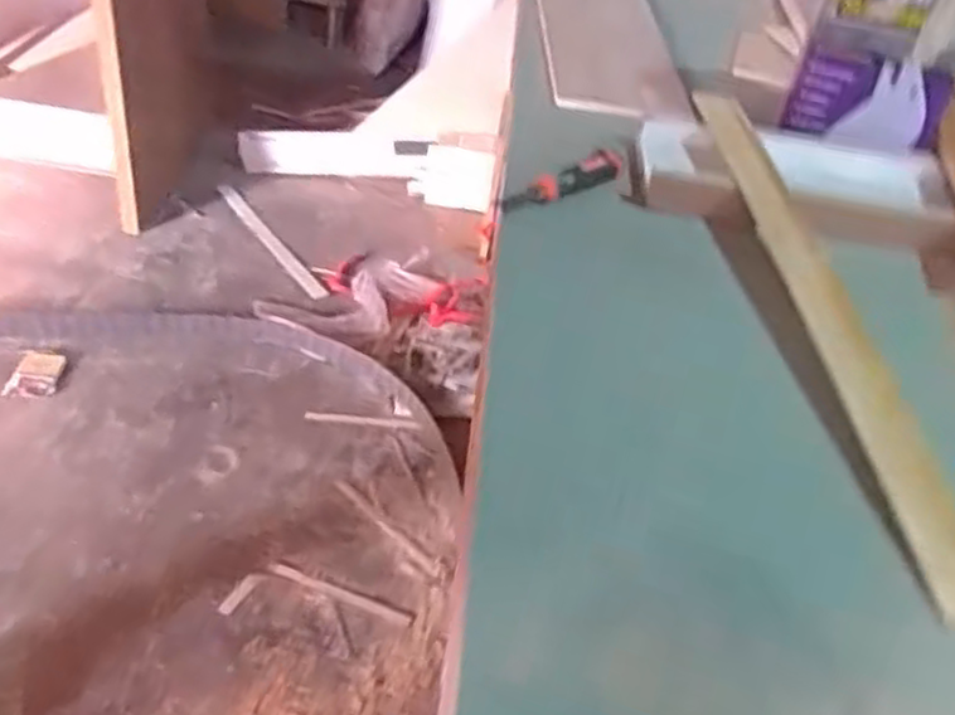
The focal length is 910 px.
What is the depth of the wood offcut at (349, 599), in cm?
144.4
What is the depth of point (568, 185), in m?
0.892
